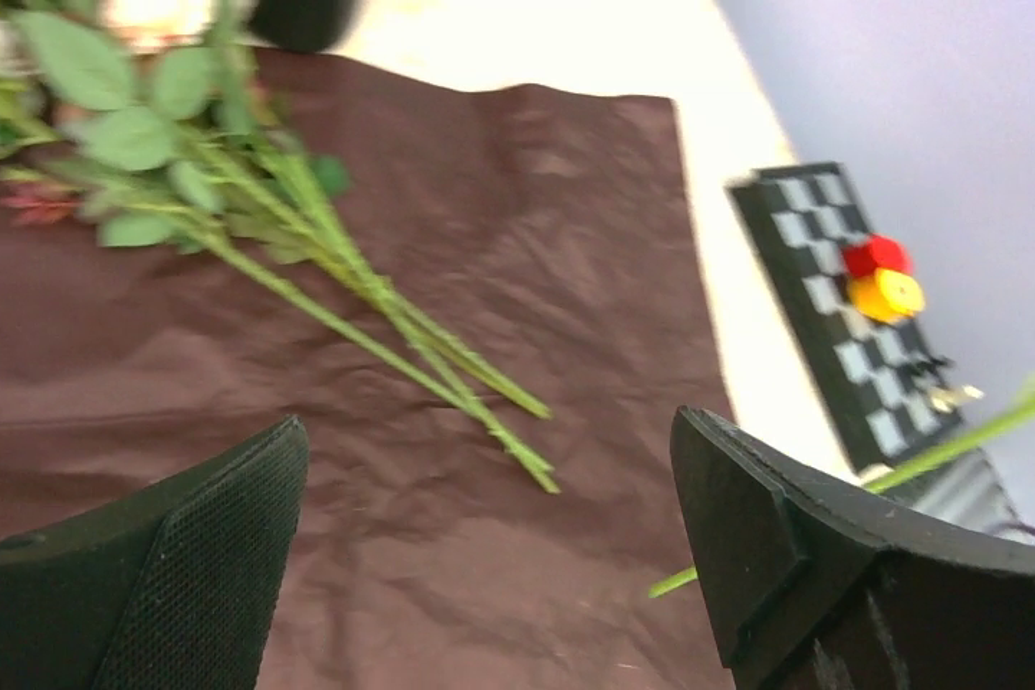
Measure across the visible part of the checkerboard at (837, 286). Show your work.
Real span ≈ 31.1 cm
Endpoints: (784, 168), (912, 454)
Span in pixels = √((912 - 784)² + (454 - 168)²) = 313 px
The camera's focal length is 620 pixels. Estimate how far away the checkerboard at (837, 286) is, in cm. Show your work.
Depth = focal length × real span / span in pixels = 620 × 31.1 / 313 = 61.6 cm
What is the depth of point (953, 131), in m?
0.649
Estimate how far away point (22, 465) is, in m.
0.298
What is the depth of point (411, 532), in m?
0.379
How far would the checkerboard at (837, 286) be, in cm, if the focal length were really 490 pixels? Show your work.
Depth = focal length × real span / span in pixels = 490 × 31.1 / 313 = 48.7 cm
